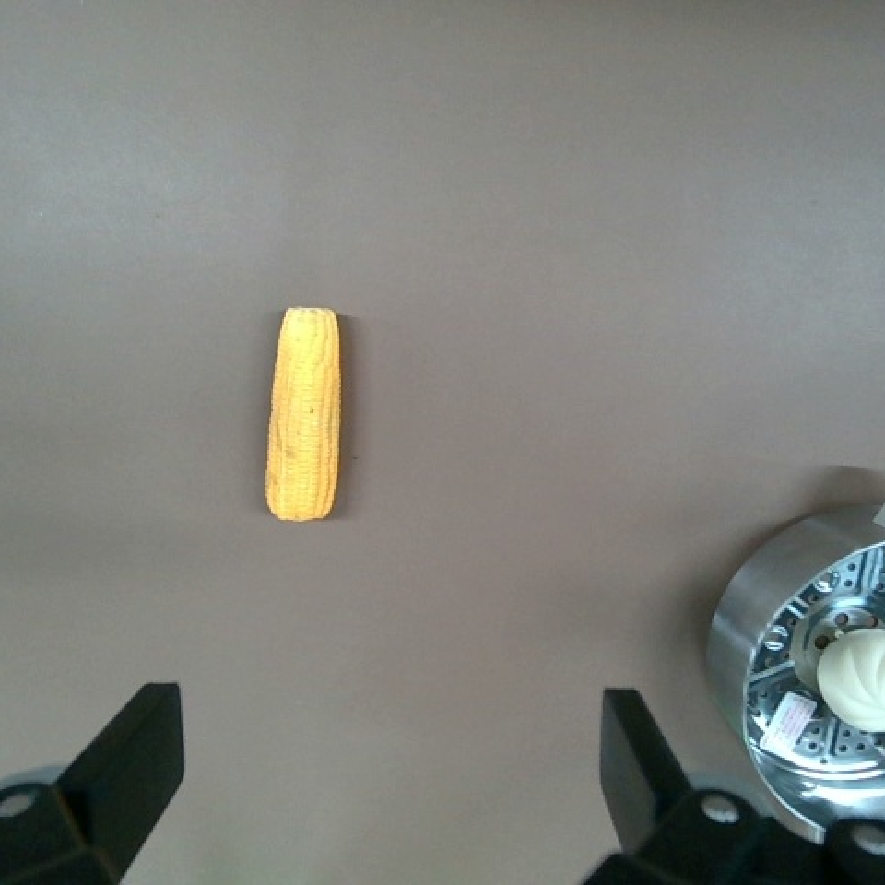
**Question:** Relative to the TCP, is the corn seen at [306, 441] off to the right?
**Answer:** No

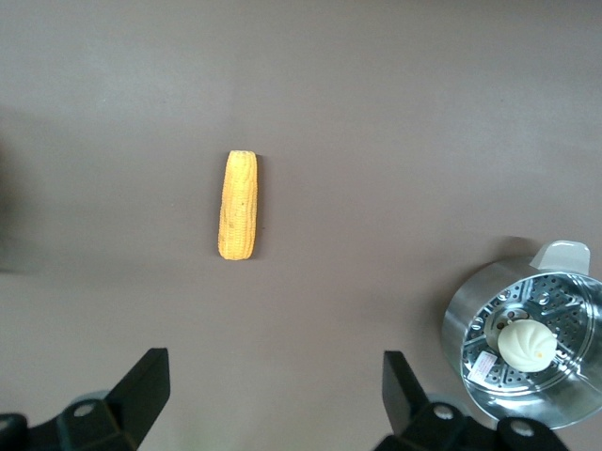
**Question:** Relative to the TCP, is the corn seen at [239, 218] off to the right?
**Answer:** No

